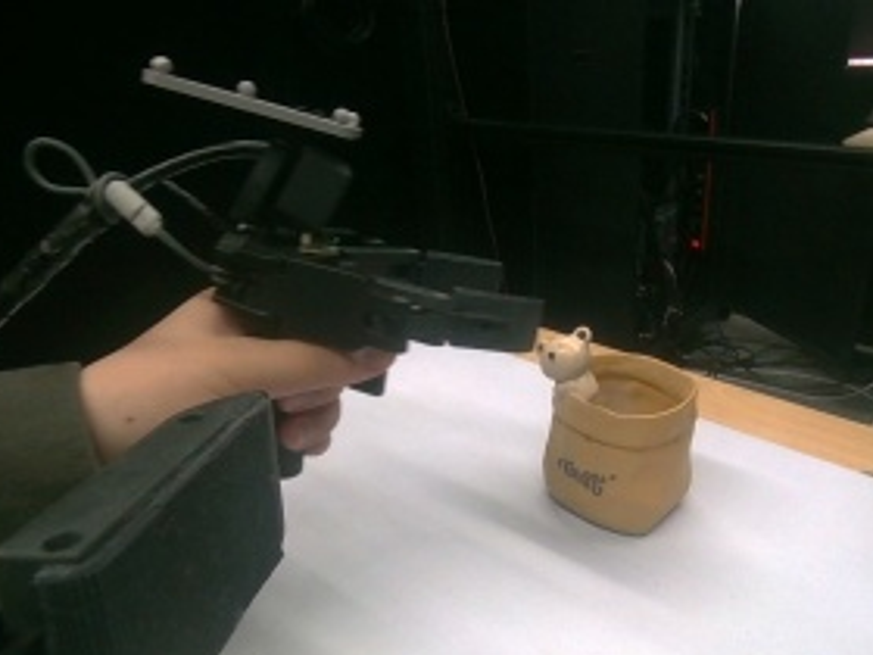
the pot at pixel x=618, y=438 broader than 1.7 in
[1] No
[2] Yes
[2] Yes
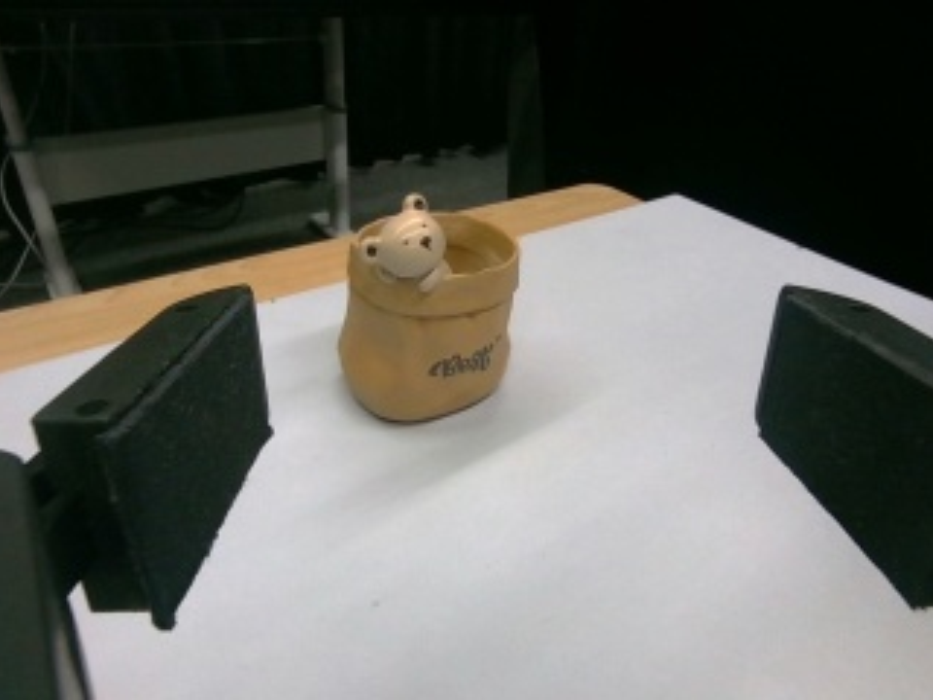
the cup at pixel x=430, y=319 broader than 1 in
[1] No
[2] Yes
[2] Yes
